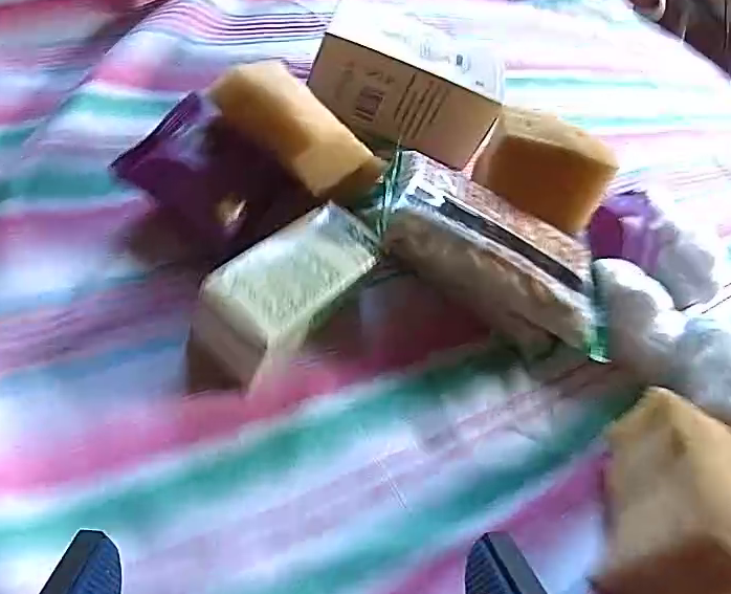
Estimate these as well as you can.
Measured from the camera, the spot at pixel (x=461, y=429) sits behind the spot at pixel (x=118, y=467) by 5.6 cm.
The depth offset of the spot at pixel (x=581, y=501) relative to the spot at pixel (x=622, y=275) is -3.8 cm.
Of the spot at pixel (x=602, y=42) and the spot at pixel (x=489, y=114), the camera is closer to the spot at pixel (x=489, y=114).
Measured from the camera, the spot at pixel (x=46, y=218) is 22.2 cm away.
